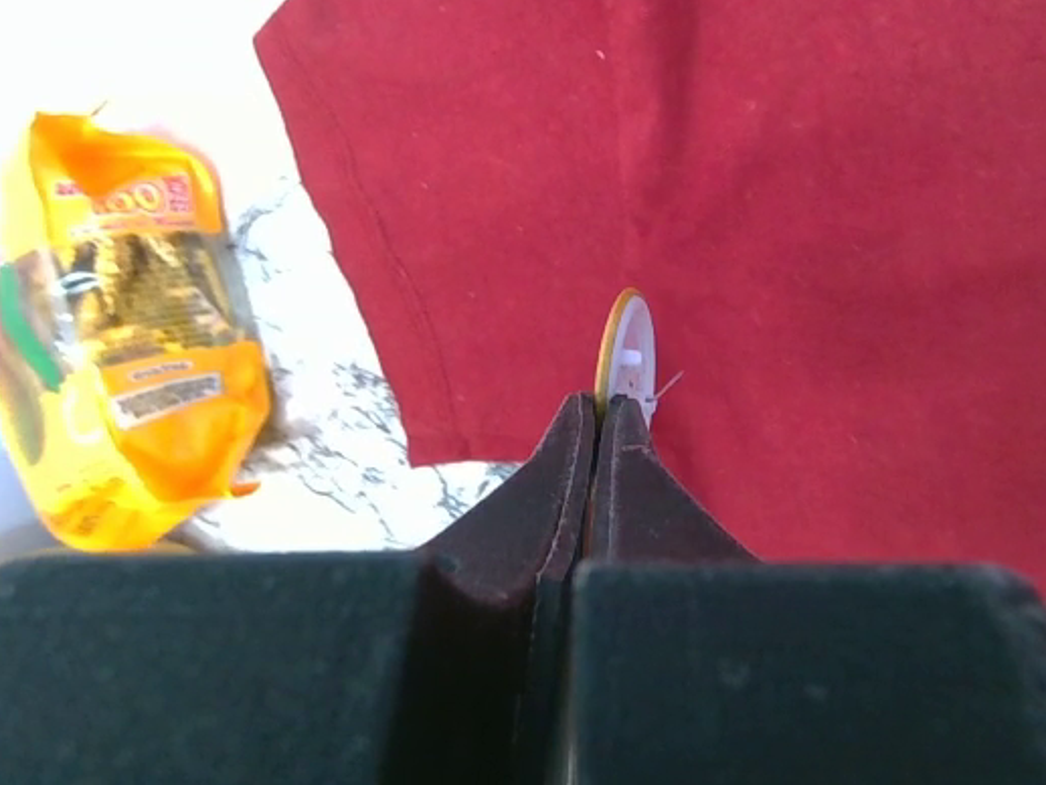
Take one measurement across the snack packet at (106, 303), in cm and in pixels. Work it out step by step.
True size ≈ 19.5 cm
Edges: (57, 113), (166, 532)
Size in the image = sqrt((166 - 57)^2 + (532 - 113)^2) = 433 px
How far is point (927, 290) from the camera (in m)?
0.206
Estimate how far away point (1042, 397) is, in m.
0.196
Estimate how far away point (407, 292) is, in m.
0.301
